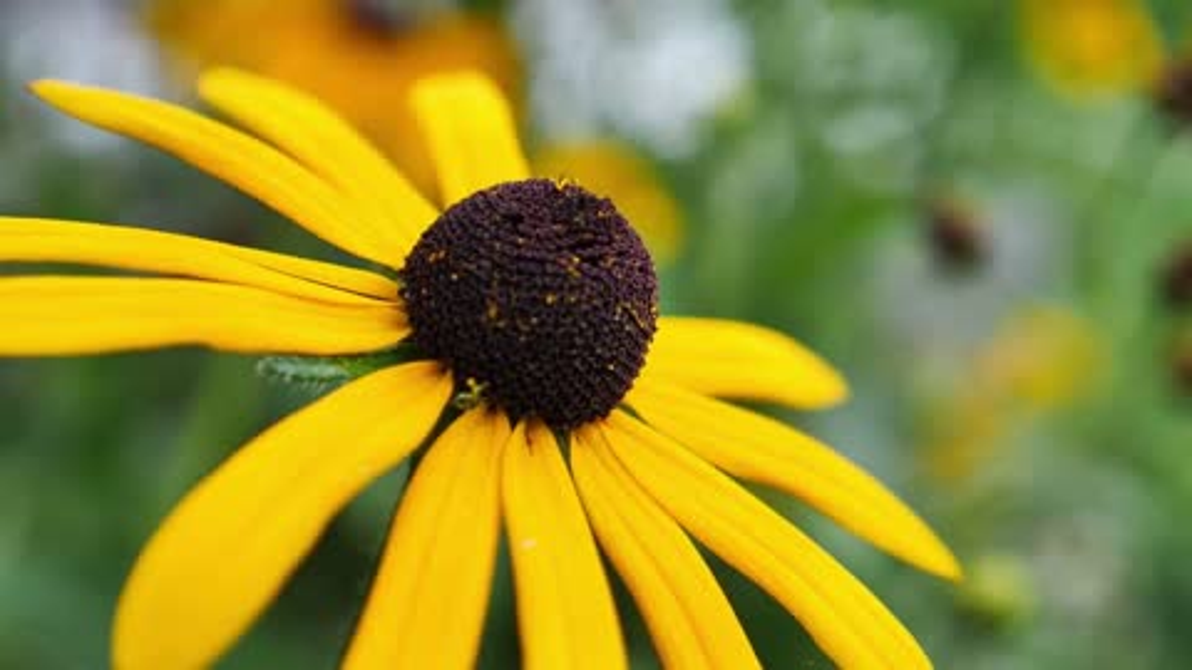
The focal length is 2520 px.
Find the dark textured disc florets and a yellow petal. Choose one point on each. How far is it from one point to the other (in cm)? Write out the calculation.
Dark textured disc florets: pixel (535, 299), depth ≈ 15.9 cm
Yellow petal: pixel (224, 160), depth ≈ 16.2 cm
Gap in the image plane ≈ 2.2 cm
Depth gap = 16.2 - 15.9 = 0.3 cm
Straight-line distance = √(gap in the image plane² + depth gap²) = √(2.2² + 0.3²) = 2.2 cm
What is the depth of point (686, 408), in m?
0.169
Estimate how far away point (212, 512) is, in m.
0.138
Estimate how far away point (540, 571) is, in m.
0.146
